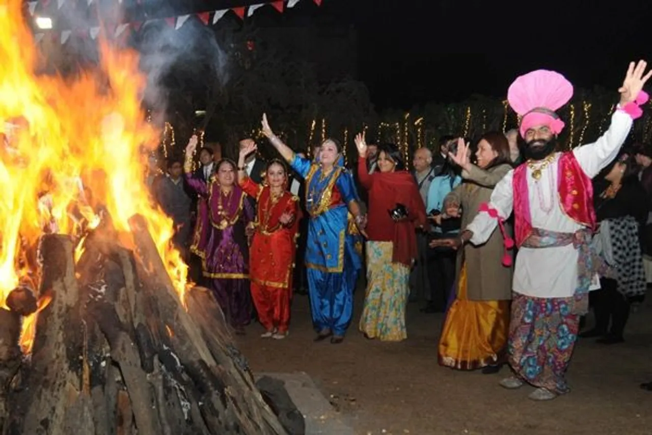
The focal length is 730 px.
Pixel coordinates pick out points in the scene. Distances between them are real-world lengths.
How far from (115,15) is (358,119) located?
59.2 ft

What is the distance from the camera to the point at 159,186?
948 cm

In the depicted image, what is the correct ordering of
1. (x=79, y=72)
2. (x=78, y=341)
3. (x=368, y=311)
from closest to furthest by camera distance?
(x=78, y=341), (x=79, y=72), (x=368, y=311)

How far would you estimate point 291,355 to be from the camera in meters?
7.12

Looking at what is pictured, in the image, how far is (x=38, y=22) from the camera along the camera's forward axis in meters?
8.34

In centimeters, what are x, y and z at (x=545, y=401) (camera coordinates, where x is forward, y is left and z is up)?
(570, -171, -143)

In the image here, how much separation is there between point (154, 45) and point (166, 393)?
8.24 m

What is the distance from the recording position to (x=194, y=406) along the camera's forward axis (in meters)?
3.76

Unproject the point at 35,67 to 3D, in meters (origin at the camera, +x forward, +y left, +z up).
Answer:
(4.89, 1.94, 1.00)

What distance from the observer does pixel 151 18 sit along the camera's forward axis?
8.49 m

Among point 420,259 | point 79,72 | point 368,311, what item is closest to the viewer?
point 79,72

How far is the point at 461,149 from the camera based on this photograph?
20.4ft

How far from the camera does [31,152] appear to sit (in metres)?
4.44

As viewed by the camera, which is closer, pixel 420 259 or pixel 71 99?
pixel 71 99

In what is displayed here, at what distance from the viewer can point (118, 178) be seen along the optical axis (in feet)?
14.9

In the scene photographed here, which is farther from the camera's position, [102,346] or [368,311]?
[368,311]

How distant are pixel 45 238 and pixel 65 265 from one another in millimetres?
211

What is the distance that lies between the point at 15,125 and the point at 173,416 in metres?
2.17

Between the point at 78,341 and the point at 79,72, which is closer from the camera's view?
the point at 78,341

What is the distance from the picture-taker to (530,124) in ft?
18.8

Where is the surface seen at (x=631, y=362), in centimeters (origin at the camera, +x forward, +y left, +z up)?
(686, -286, -135)

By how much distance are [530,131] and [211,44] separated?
22.2m

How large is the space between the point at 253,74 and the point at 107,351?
23398 mm
